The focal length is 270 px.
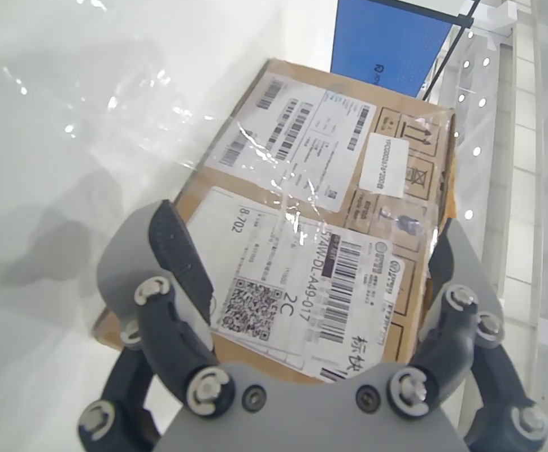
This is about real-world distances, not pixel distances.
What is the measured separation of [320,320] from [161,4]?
0.552ft

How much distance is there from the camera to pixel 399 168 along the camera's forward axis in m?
0.177

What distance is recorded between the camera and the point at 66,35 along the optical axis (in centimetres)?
8.7

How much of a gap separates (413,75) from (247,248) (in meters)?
2.721

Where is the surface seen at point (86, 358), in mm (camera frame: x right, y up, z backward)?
(-96, -68, -152)

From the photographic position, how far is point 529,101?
4495mm

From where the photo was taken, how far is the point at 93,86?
0.336 ft

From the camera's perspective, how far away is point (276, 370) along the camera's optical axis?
145mm

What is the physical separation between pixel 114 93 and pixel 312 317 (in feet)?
0.458

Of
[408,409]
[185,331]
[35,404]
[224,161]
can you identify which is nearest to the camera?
[408,409]

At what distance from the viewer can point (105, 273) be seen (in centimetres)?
9.1

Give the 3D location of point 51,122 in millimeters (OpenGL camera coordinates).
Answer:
(-74, 34, -94)

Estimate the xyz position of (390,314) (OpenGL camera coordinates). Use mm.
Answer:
(65, -50, -146)

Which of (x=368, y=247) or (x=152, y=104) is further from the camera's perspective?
(x=368, y=247)

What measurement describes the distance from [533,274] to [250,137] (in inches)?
249.16

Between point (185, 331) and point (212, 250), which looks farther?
point (212, 250)

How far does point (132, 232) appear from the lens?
0.098 meters

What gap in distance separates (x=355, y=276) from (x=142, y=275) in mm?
110

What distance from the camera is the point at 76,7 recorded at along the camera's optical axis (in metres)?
0.085

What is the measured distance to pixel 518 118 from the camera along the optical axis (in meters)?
4.521

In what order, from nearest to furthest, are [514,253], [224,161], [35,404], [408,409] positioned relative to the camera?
[408,409], [35,404], [224,161], [514,253]

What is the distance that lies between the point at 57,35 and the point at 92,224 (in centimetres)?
7.2
